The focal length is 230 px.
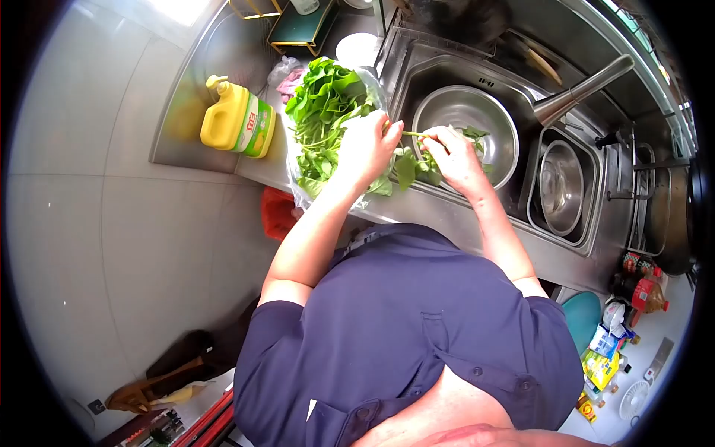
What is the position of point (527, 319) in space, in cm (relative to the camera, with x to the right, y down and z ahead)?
(18.1, 11.6, 17.0)

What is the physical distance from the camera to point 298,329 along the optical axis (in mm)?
213

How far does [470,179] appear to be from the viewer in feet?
0.972

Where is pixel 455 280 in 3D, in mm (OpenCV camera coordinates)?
(114, 80, 236)

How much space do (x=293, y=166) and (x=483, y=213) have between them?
14.13 inches

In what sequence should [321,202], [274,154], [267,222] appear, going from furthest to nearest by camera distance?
1. [267,222]
2. [274,154]
3. [321,202]

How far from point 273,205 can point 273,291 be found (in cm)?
44.2

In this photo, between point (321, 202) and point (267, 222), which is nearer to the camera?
point (321, 202)

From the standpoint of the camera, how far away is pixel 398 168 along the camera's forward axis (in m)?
0.373

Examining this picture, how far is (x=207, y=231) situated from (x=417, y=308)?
0.669 meters

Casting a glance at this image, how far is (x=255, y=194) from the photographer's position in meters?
0.668

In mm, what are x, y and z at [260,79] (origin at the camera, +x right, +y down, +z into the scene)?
(-275, -376, 540)

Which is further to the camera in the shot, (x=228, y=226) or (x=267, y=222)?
(x=267, y=222)

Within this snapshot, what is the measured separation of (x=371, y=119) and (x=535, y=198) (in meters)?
0.548

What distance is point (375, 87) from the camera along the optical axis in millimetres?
398

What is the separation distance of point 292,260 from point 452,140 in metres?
0.290

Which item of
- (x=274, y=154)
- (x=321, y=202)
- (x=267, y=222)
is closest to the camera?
(x=321, y=202)

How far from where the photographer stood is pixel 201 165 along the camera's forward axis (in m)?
0.538

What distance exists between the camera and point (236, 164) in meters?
0.586

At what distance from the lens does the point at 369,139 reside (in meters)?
0.282

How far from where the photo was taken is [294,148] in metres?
0.456

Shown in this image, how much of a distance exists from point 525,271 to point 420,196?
30.3 centimetres

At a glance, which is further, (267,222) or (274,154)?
(267,222)
